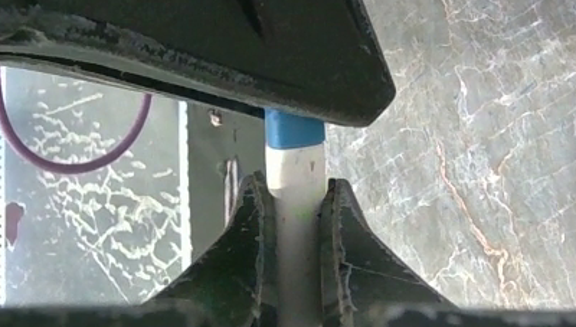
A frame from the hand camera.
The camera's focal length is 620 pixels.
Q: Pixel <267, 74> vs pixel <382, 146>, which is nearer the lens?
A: pixel <267, 74>
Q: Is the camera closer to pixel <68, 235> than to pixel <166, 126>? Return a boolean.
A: false
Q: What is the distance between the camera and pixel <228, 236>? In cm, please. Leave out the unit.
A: 10.7
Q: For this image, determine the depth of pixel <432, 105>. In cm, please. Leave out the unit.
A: 30.0
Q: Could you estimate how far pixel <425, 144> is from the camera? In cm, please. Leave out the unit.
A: 30.4
